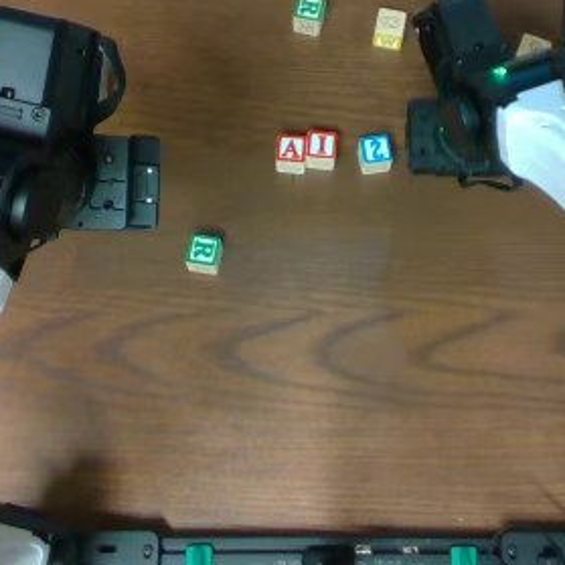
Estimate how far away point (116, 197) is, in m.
0.624
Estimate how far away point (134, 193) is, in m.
0.645
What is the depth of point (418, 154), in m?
0.827
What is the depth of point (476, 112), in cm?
65.4
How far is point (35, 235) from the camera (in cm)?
47.2
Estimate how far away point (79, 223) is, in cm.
62.4
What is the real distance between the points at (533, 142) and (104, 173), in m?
0.286
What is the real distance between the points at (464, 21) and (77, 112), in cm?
32.3
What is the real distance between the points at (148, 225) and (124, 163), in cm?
5.1
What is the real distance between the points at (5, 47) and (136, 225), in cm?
18.6
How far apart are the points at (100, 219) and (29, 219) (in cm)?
16.7
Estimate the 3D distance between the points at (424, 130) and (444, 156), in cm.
3.0
